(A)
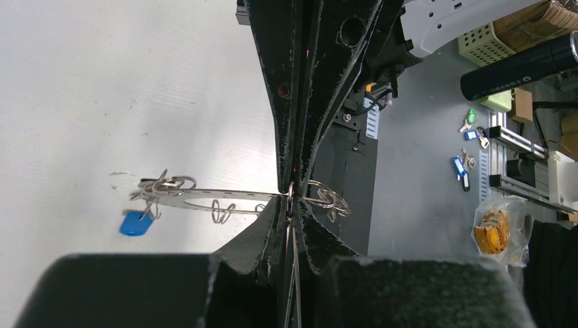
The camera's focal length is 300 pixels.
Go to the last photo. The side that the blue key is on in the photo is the left.
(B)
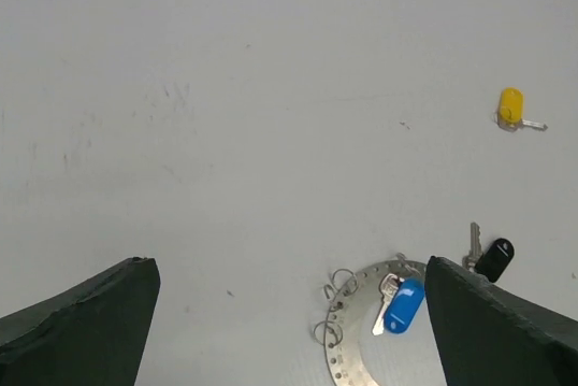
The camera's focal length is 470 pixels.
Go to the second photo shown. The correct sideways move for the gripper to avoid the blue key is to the left.
